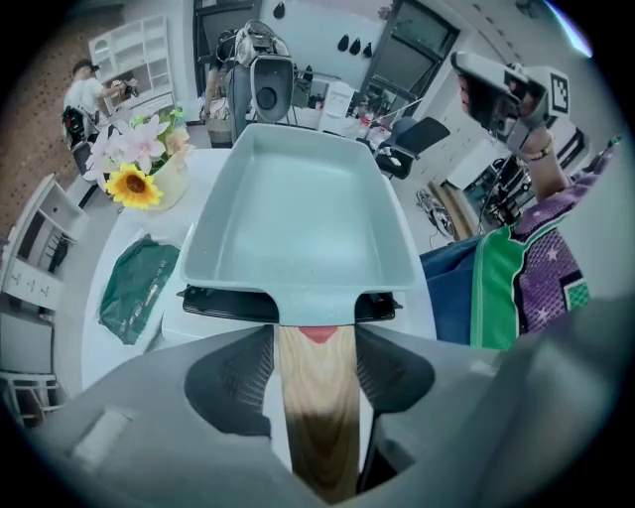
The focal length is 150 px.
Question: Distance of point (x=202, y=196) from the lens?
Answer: 254 mm

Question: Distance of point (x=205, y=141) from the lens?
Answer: 1541 mm

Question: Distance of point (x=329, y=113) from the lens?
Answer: 1530 mm

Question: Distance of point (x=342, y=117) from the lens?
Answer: 1575 mm

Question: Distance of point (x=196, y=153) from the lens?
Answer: 305 mm

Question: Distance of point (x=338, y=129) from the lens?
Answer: 1713 mm

